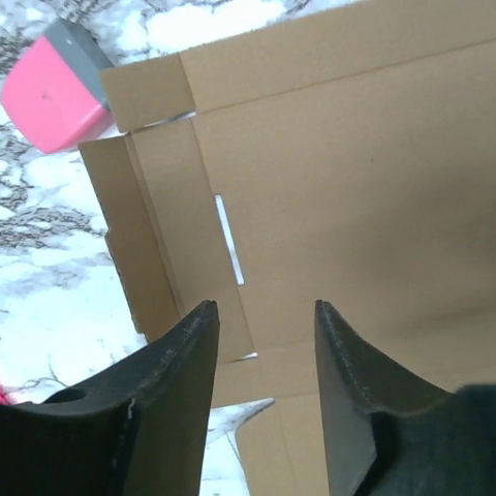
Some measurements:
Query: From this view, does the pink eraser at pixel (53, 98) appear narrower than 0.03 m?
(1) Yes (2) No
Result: 2
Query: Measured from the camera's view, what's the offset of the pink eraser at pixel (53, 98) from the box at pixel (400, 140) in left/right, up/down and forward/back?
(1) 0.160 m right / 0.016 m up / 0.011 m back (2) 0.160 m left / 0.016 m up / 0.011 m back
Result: 2
